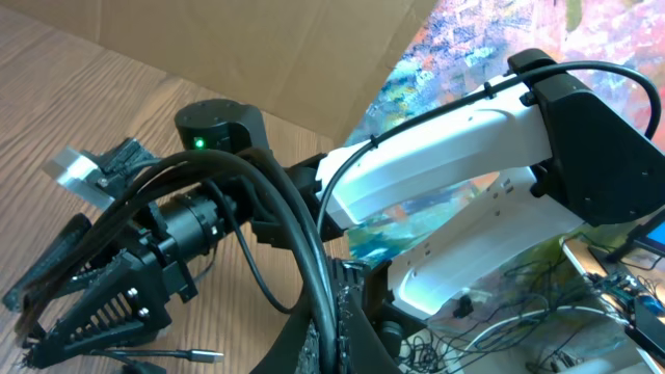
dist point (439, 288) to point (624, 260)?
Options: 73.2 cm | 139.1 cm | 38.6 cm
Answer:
139.1 cm
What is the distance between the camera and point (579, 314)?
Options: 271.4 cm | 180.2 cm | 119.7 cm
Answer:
119.7 cm
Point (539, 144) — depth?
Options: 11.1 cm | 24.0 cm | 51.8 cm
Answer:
24.0 cm
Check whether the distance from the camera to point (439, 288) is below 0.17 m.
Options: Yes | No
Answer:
No
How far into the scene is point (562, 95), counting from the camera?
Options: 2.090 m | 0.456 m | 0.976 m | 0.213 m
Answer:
0.213 m
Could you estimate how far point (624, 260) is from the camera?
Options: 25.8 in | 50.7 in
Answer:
50.7 in
